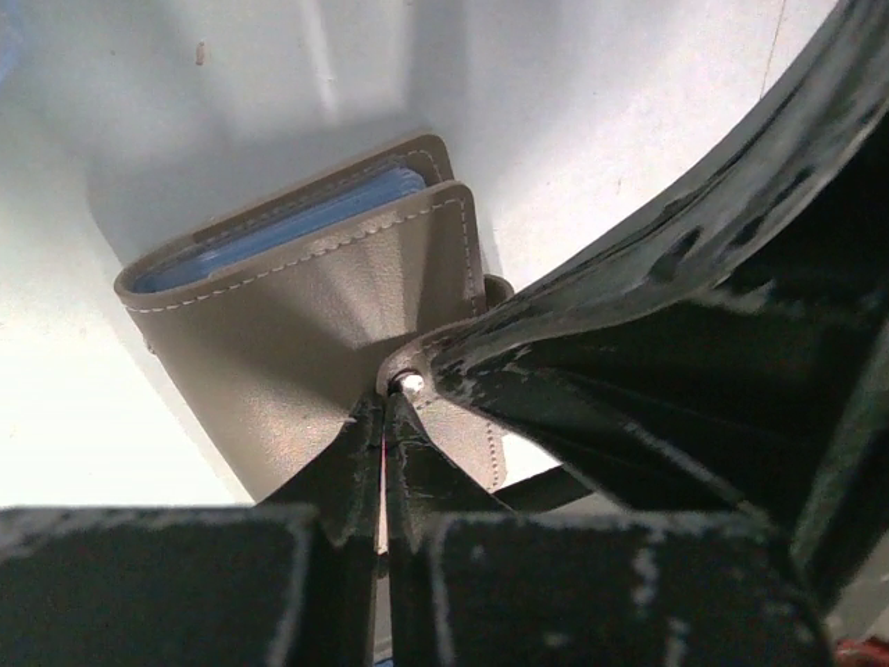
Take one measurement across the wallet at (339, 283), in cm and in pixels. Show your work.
True size ≈ 7.6 cm
Opposite edges: (180, 391), (471, 196)
Size in pixels = √((471 − 180)² + (391 − 196)²) = 350 px
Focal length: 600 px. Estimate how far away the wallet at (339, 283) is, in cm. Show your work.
Distance = focal length × true size ÷ size in pixels = 600 × 7.6 ÷ 350 = 13.0 cm
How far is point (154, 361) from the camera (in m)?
0.142
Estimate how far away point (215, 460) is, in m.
0.165
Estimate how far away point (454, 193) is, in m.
0.129
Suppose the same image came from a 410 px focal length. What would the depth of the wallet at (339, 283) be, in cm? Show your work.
Distance = focal length × true size ÷ size in pixels = 410 × 7.6 ÷ 350 = 8.9 cm
